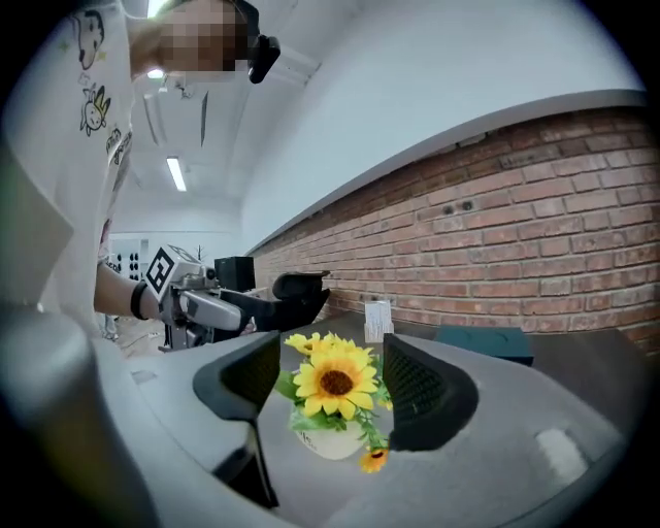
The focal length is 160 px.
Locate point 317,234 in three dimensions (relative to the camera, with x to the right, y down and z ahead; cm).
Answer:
(-10.5, -18.6, 115.2)

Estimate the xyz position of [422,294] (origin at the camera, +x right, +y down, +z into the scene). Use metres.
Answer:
(0.369, 0.141, 0.575)

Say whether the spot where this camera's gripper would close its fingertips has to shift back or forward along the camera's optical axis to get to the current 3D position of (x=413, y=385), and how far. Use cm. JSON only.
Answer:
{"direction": "back", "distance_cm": 4.9}

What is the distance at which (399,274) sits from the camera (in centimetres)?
65.4

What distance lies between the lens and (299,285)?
0.746 meters

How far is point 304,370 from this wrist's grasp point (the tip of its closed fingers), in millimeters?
85

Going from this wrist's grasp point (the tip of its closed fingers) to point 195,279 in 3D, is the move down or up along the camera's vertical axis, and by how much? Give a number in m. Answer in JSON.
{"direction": "up", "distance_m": 0.024}

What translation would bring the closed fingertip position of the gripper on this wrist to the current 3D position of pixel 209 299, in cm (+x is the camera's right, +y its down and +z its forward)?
(-13.3, -0.7, 4.5)

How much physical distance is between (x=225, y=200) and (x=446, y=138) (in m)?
4.487

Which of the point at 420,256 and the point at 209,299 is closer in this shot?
the point at 209,299

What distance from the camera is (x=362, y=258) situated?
2.696 ft

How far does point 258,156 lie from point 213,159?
0.900 meters

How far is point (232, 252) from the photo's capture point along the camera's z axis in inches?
144.91

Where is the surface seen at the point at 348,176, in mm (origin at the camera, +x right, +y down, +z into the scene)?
(80, -394, 691)

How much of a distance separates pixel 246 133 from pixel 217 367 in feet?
9.691

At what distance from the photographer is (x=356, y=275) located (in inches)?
33.83

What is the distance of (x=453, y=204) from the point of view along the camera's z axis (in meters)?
0.463

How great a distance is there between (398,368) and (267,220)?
186.6 cm

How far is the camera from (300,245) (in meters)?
1.364

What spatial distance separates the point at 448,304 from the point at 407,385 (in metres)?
0.596

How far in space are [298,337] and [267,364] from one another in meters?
0.157

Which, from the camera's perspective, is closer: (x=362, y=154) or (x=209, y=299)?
(x=209, y=299)

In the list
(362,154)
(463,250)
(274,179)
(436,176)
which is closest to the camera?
(463,250)

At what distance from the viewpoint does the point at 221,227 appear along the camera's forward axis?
3.447 meters

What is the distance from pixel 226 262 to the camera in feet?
5.987

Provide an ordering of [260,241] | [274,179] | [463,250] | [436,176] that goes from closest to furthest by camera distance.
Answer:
1. [463,250]
2. [436,176]
3. [274,179]
4. [260,241]

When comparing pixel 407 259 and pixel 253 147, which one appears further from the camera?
pixel 253 147
